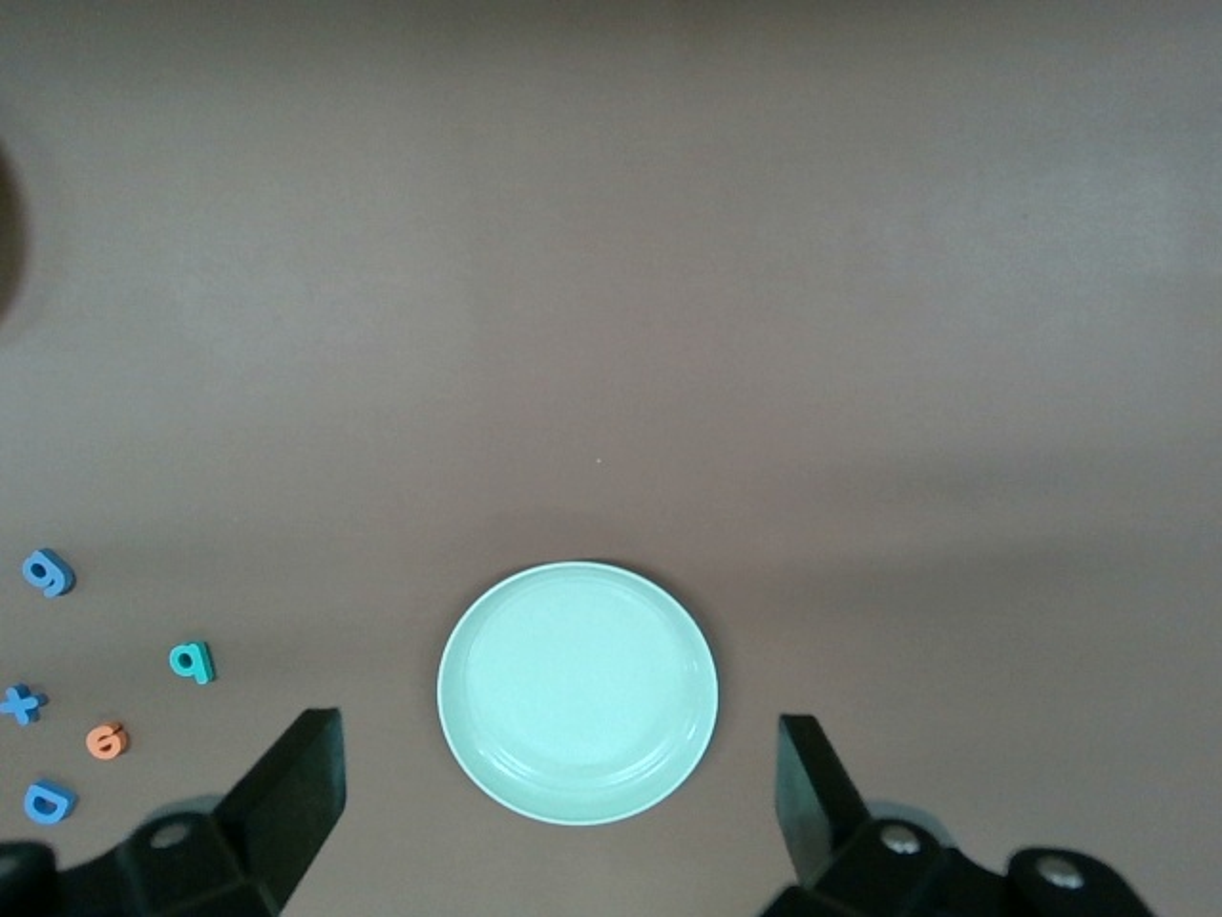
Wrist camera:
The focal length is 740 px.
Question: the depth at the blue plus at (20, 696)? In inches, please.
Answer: 21.5 in.

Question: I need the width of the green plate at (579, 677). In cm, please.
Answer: 19.9 cm.

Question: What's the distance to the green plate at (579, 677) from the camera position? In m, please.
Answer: 0.541 m.

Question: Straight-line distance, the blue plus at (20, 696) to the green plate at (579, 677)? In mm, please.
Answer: 419 mm.

